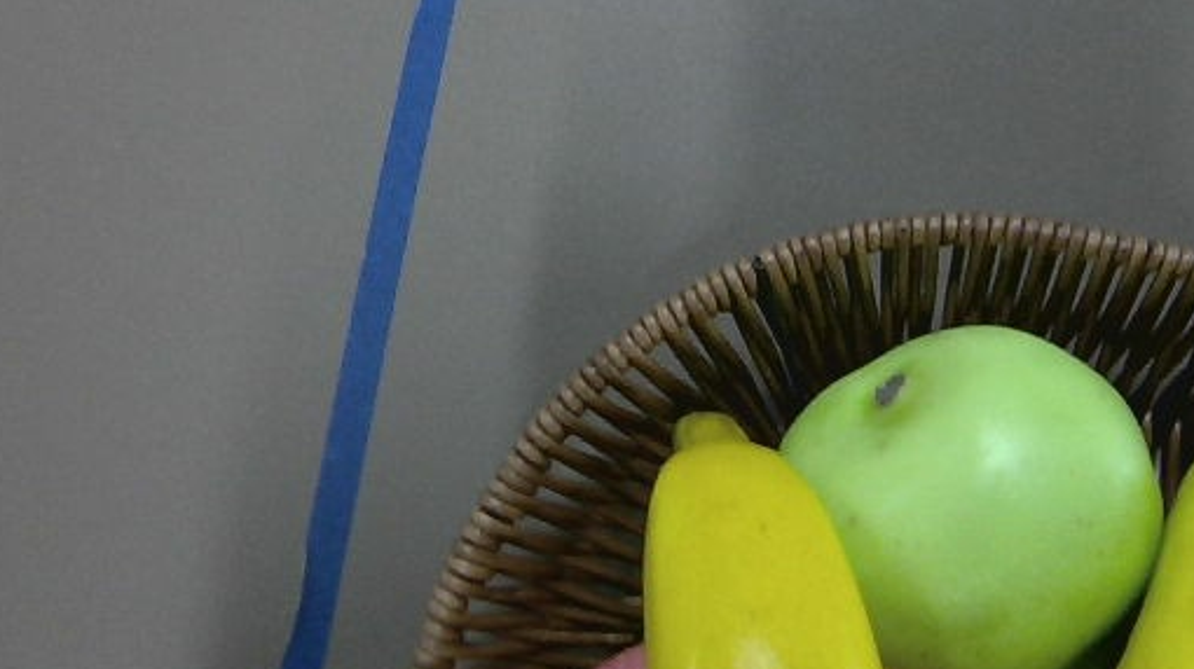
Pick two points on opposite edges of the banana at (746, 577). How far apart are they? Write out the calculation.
Physical size ≈ 3.2 cm
Edge pixels: (644, 577), (853, 577)
Size in the image = 853 - 644 = 209 px
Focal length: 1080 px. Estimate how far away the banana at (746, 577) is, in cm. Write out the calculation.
Depth = focal length · physical size / size in the image = 1080 · 3.2 / 209 = 16.5 cm
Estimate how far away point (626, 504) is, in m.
0.233
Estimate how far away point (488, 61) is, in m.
0.276
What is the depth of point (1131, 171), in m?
0.267
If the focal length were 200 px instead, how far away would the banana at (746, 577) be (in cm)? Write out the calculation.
Depth = focal length · physical size / size in the image = 200 · 3.2 / 209 = 3.1 cm
